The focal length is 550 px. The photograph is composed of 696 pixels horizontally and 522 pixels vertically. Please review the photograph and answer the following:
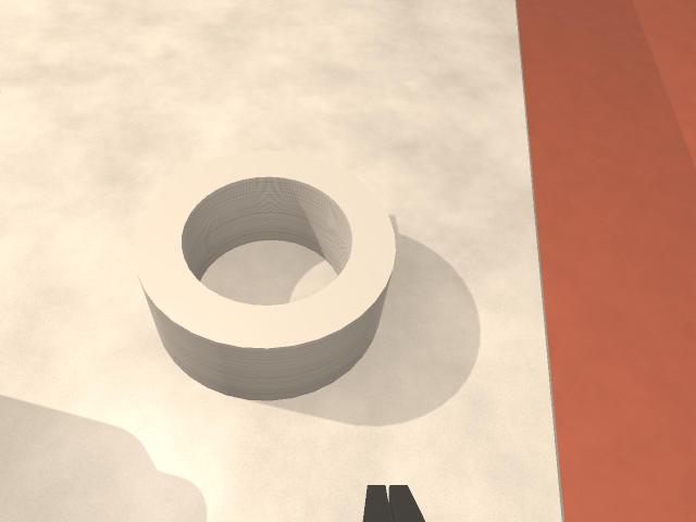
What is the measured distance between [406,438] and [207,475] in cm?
8.6

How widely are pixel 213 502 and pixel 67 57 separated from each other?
337mm

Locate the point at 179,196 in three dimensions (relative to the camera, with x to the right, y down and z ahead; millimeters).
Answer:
(-79, -30, 256)

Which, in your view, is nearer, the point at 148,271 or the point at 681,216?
the point at 148,271

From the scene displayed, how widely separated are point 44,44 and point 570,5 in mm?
1934

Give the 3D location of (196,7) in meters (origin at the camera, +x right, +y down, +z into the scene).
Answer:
(-0.126, -0.212, 0.457)

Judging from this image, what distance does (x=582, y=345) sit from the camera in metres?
1.032

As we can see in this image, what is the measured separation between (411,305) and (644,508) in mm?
797

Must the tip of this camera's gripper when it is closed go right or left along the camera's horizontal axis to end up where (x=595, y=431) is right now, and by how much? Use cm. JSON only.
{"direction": "right", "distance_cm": 40.9}

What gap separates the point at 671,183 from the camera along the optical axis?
135.1 cm

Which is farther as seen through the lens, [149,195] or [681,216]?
[681,216]

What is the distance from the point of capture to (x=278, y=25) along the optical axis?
0.450m

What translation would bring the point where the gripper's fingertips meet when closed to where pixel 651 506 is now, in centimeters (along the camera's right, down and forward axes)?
(46.6, 32.5, 72.4)

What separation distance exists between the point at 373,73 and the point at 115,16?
21.1 centimetres

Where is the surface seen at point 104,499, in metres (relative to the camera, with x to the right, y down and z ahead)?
(-0.096, 0.094, 0.217)

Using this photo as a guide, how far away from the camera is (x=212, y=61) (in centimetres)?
41.0

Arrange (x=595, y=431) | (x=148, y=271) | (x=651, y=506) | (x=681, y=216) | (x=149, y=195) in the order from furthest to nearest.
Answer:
(x=681, y=216)
(x=595, y=431)
(x=651, y=506)
(x=149, y=195)
(x=148, y=271)

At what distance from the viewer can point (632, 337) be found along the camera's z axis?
41.45 inches

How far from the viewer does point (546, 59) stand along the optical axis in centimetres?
166.3

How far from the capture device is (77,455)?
226mm

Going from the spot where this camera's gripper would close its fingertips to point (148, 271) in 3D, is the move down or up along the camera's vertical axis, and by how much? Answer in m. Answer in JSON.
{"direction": "up", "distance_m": 0.054}

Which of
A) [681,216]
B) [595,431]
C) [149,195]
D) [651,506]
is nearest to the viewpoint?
[149,195]

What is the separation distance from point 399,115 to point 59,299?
247 millimetres

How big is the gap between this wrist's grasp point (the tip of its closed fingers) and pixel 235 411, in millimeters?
126

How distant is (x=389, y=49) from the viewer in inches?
17.43

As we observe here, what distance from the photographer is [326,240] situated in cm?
29.0
